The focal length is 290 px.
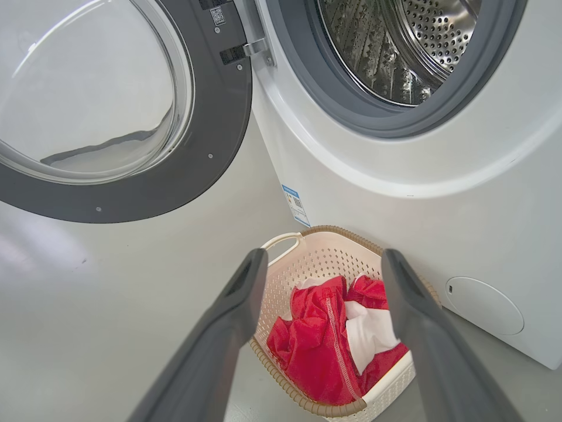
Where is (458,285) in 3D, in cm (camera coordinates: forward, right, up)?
(39.3, 26.6, -11.1)

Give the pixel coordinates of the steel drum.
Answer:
(397, 47)

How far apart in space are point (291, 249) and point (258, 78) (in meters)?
0.318

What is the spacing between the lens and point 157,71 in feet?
1.499

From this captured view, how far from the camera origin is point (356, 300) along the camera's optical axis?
1.508 ft

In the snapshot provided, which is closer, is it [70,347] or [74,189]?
[74,189]

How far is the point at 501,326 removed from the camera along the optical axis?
36.3cm

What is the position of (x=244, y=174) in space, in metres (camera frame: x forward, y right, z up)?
(1.194, -0.142, 0.144)

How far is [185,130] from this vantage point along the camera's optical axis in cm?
50.8

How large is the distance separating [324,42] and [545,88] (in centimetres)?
35.3

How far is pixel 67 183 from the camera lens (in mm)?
490

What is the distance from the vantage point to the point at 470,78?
257 millimetres

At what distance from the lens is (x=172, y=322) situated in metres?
0.683

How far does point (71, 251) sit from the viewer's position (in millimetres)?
1138

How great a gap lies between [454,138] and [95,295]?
983 mm

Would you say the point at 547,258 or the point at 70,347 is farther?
the point at 70,347

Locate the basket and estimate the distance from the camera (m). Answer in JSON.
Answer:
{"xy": [285, 346], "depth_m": 0.426}

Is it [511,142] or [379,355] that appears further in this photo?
[379,355]

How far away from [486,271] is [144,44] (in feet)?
1.826
